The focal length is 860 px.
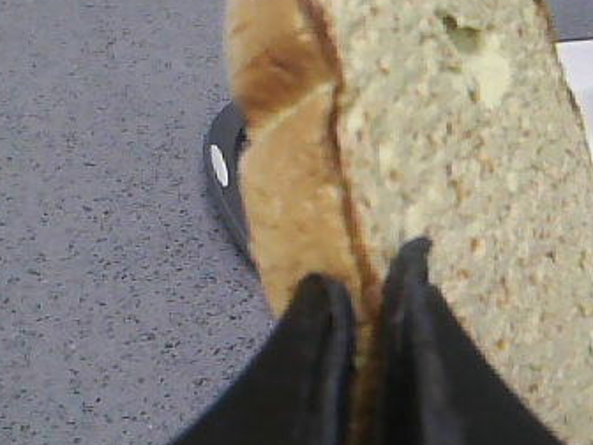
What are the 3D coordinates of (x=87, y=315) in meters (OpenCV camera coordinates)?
(-0.095, 0.042, 0.415)

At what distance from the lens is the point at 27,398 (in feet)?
1.25

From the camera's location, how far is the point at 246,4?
12.5 cm

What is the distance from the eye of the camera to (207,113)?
0.54m

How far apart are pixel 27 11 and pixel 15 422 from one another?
354 millimetres

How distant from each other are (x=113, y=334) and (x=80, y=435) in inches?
2.07

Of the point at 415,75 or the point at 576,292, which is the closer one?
the point at 415,75

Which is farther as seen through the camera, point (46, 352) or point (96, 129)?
point (96, 129)

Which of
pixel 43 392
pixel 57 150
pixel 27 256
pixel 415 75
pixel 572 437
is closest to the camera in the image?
pixel 415 75

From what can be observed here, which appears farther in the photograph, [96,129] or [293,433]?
[96,129]

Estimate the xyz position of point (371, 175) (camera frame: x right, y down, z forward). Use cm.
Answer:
(1.1, -0.7, 12.4)

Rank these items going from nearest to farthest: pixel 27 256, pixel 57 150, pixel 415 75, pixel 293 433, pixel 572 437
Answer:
pixel 293 433 < pixel 415 75 < pixel 572 437 < pixel 27 256 < pixel 57 150

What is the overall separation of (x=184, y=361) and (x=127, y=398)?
0.03 m

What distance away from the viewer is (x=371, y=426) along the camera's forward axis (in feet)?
0.38

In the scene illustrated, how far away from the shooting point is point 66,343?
0.40 meters

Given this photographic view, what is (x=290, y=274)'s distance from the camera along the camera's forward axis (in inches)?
5.03

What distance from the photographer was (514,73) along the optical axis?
16.5 cm

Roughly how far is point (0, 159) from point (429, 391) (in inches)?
17.83

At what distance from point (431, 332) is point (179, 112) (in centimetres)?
45.6

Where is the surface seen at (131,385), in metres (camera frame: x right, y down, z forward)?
(-0.069, 0.069, 0.385)

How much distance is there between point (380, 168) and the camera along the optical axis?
12.6 cm

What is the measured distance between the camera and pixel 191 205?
473 mm

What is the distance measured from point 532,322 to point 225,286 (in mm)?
282
